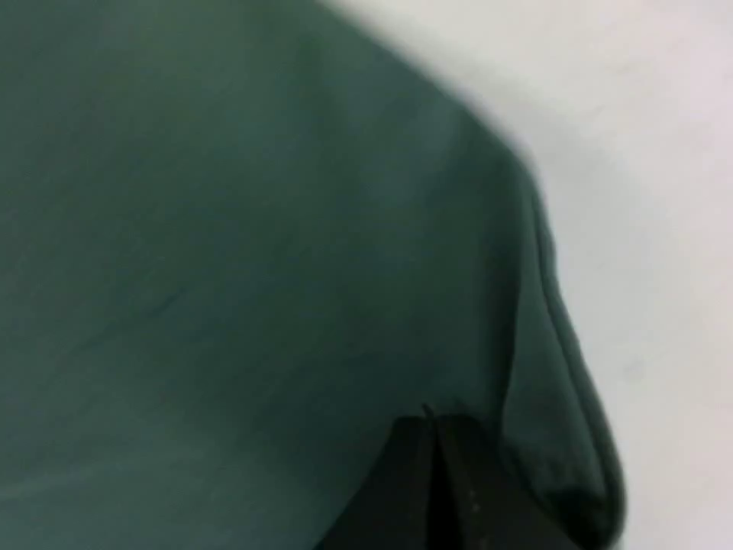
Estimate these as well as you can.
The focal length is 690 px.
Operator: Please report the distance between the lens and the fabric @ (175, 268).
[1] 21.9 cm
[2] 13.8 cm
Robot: 2
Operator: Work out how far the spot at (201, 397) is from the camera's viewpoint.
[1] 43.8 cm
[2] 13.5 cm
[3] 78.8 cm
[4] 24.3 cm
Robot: 2
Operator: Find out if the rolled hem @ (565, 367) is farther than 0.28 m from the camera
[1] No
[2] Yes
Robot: 1
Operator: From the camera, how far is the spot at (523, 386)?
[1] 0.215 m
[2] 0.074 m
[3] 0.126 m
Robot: 3
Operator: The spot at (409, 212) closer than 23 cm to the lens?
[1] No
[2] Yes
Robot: 2
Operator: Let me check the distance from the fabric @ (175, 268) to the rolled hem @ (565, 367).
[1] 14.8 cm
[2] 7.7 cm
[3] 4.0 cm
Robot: 2
